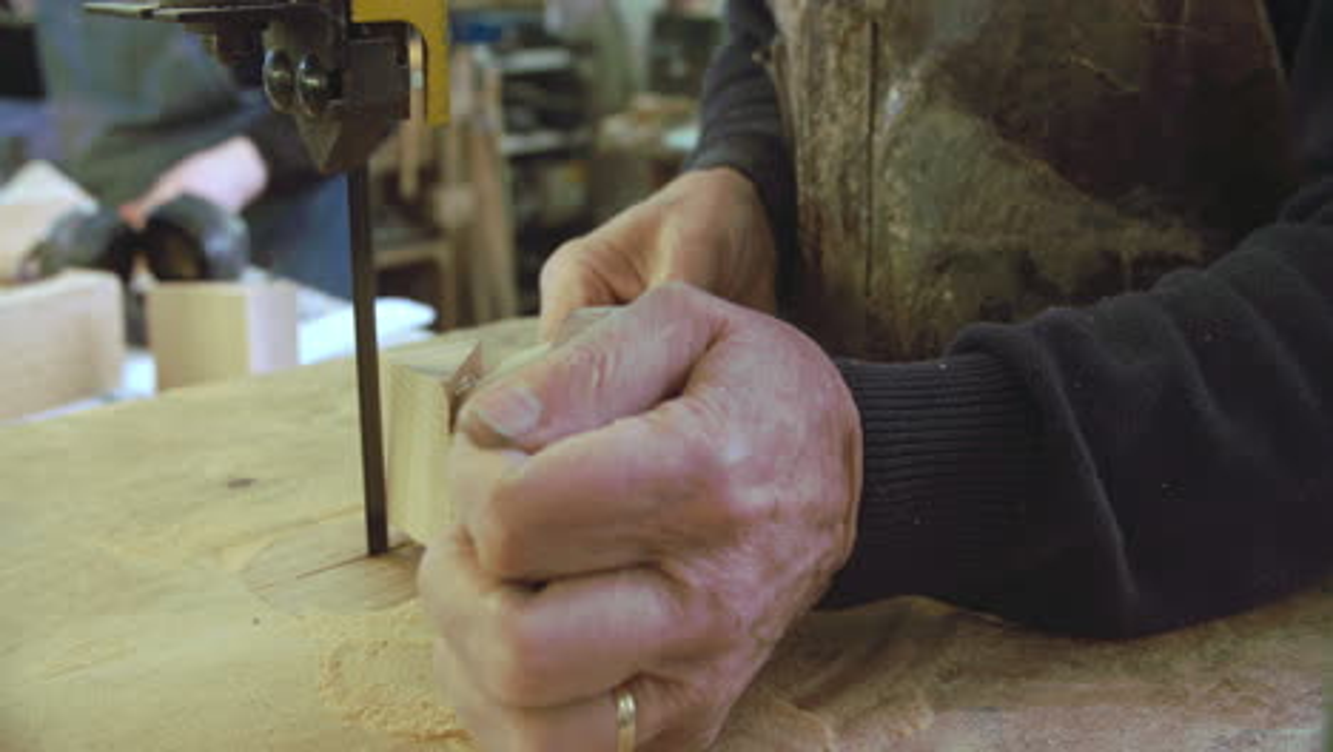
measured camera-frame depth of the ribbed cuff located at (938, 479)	63.2cm
